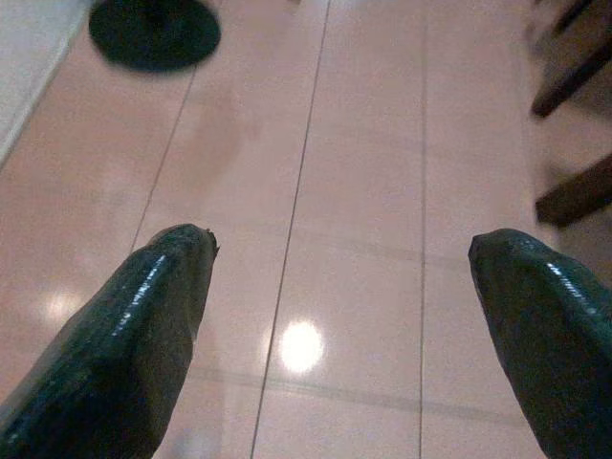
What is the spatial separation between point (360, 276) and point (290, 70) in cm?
55.4

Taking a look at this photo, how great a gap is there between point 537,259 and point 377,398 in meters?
0.730

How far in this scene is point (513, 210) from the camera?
965mm

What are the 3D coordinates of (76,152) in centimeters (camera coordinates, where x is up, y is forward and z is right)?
(14.9, 80.1, -47.2)

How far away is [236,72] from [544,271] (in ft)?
3.226

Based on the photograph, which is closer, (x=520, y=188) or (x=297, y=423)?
(x=297, y=423)

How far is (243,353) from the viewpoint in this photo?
0.712 metres

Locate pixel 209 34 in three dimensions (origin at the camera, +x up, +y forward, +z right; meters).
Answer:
(0.470, 0.965, -0.239)

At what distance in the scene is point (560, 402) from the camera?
66 mm

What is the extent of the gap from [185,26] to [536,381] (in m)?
1.073

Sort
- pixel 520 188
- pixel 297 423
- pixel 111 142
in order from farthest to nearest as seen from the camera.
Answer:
pixel 520 188 > pixel 111 142 > pixel 297 423

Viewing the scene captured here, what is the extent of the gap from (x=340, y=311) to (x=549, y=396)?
2.393 feet

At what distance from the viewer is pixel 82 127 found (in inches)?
32.27

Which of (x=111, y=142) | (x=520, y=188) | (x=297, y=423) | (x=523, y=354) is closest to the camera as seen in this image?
(x=523, y=354)

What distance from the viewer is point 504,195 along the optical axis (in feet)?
3.231

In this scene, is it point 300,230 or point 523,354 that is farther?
point 300,230

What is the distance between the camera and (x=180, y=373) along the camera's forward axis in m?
0.079

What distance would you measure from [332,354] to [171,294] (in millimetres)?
717

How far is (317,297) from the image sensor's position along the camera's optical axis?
30.92 inches

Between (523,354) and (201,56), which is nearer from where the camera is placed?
(523,354)

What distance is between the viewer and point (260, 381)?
0.700 meters

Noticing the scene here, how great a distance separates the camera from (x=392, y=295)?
32.24 inches

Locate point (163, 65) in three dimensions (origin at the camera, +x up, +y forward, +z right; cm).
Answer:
(36.8, 89.9, -33.1)
